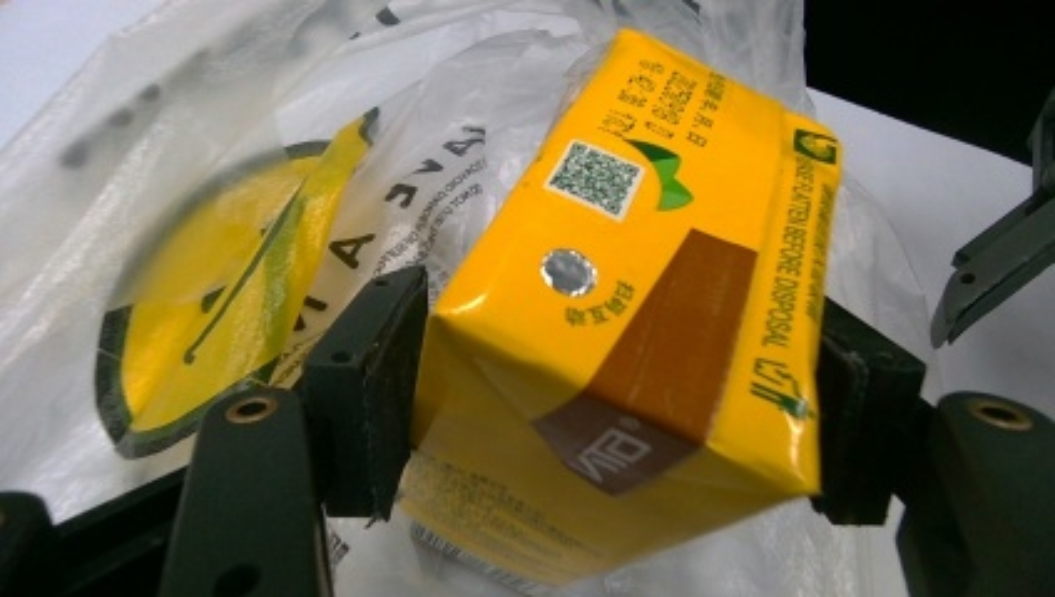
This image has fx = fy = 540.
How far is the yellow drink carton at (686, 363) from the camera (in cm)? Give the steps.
Physical span ≈ 3.6 cm
Endpoints: (471, 256), (816, 428)
Apparent span = √((816 - 471)² + (428 - 256)²) = 385 px
Distance = focal length × physical span / apparent span = 540 × 3.6 / 385 = 5.0 cm
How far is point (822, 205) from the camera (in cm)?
7.2
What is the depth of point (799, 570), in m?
0.156
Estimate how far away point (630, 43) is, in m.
0.080
